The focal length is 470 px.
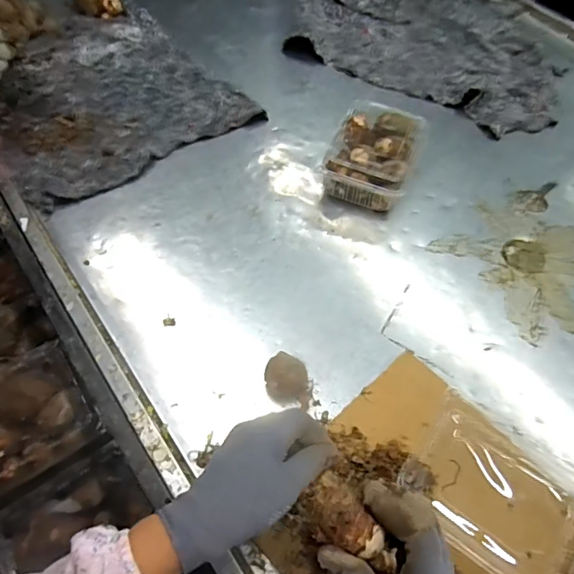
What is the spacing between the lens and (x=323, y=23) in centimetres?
92.7

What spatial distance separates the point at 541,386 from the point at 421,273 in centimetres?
20.0

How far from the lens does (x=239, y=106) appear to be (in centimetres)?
79.4

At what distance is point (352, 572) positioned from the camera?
0.323m

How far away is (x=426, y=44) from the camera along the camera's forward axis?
91.0 centimetres

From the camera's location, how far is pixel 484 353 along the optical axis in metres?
0.589

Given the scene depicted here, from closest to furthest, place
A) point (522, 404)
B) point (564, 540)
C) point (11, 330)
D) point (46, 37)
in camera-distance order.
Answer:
point (564, 540), point (522, 404), point (11, 330), point (46, 37)

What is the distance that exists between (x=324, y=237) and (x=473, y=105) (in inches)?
16.10

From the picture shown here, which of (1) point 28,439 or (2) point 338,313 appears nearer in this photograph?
(1) point 28,439

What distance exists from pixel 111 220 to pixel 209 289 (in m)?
0.179

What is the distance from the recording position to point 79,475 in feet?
1.748

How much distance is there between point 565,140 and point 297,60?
49.3cm

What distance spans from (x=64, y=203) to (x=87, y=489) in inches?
14.98

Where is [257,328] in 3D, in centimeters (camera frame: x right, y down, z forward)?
(-3.6, 5.1, 58.2)

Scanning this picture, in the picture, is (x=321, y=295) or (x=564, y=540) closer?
(x=564, y=540)

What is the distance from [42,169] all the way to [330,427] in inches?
21.40

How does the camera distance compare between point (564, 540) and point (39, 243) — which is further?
point (39, 243)

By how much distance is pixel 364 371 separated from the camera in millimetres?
561

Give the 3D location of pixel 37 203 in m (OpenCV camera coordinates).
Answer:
(-0.341, -0.113, 0.644)

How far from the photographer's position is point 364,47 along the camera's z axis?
0.908m

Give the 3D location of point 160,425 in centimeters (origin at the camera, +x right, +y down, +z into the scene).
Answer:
(-13.7, 15.0, 51.1)

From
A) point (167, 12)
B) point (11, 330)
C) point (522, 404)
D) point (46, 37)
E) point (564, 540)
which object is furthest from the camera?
point (167, 12)

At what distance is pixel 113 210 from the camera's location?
26.11 inches
